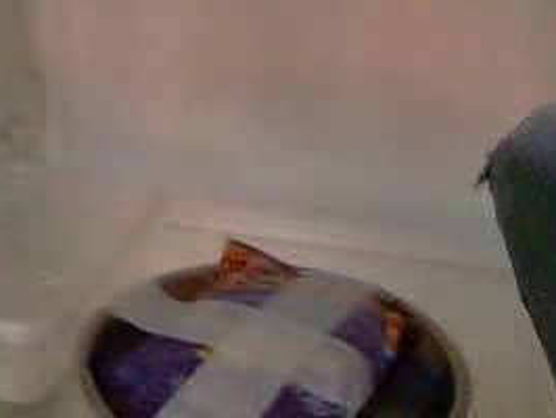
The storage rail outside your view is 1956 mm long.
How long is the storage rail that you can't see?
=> The storage rail is 1956 mm long.
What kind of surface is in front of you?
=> It is a pale, off-white surface with a plain, light-coloured wall behind it.
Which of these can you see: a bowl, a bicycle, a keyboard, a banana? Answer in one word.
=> Bowl
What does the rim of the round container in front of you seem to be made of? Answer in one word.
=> Metal
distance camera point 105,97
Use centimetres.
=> 52.5
